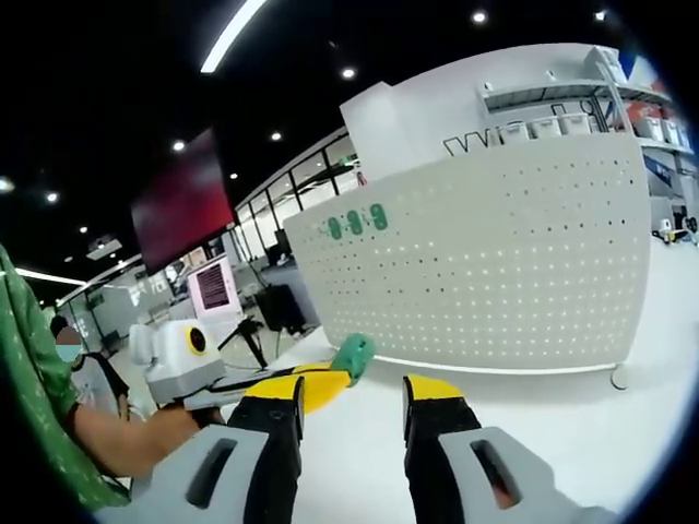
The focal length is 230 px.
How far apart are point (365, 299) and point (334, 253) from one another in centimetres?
11.2

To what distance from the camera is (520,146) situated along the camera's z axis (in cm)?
19.9

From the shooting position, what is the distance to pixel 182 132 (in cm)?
206.2

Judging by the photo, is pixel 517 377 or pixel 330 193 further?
pixel 330 193

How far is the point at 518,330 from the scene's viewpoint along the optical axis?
0.29 metres

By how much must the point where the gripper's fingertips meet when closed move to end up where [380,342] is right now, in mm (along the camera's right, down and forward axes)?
(49, 103, 363)

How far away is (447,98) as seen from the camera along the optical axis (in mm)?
1926

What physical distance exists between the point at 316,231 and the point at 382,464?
1.469 ft

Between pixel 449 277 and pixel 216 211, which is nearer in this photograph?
pixel 449 277

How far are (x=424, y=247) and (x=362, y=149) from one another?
9.026 ft

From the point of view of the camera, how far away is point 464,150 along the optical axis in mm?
2109

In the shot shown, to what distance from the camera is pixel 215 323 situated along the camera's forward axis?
77.9 cm

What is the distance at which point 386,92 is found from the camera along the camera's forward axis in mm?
2165

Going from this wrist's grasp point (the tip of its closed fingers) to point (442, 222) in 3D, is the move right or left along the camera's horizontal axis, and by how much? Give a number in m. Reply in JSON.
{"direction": "right", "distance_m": 0.117}

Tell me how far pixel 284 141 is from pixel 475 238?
4483 mm

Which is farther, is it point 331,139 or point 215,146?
point 331,139

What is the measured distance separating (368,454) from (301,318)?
8.370 ft

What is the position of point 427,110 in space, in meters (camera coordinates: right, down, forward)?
(0.867, -1.867, 2.127)

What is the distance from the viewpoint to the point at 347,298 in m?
0.50

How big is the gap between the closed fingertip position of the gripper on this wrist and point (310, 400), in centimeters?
5.3

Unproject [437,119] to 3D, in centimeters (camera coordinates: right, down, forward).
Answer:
(96.7, -173.7, 211.7)

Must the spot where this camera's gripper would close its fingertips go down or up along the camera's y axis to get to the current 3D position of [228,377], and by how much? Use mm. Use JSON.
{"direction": "down", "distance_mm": 51}

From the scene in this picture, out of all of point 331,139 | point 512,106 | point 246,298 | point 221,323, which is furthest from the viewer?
point 246,298

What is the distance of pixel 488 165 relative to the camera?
0.24 m

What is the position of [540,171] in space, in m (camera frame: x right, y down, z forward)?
(0.231, -0.122, 0.196)

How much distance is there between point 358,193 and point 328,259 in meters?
0.17

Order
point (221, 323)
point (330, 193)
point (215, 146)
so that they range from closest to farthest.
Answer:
1. point (215, 146)
2. point (221, 323)
3. point (330, 193)
